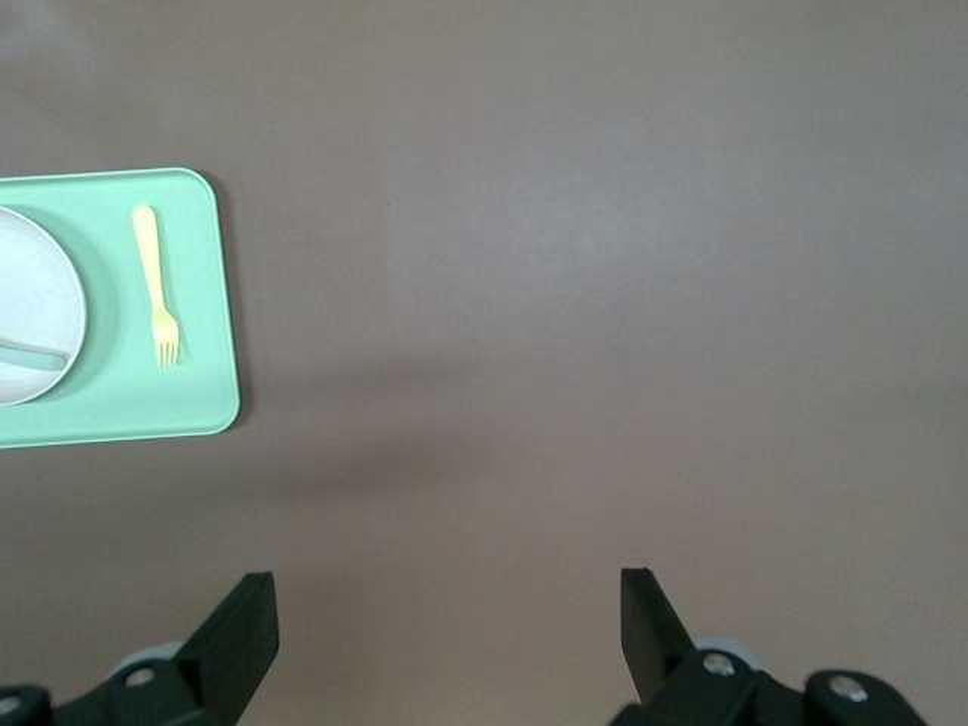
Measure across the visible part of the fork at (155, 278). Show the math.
True span ≈ 15.8 cm
Edges: (143, 207), (171, 365)
Span in the image = √((171 - 143)² + (365 - 207)²) = 160 px
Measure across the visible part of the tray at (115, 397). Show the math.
True span ≈ 26.9 cm
Edges: (103, 172), (121, 439)
Span in the image = √((121 - 103)² + (439 - 172)²) = 268 px
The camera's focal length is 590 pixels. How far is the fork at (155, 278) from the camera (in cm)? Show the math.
Depth = focal length × true span / span in the image = 590 × 15.8 / 160 = 58.3 cm
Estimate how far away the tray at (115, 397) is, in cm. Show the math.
Depth = focal length × true span / span in the image = 590 × 26.9 / 268 = 59.2 cm
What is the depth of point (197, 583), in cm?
62.8
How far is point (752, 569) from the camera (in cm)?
63.2
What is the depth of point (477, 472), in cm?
61.4
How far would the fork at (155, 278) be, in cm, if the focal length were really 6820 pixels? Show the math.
Depth = focal length × true span / span in the image = 6820 × 15.8 / 160 = 673.5 cm
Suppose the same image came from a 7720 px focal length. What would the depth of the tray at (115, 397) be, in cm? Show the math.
Depth = focal length × true span / span in the image = 7720 × 26.9 / 268 = 774.9 cm
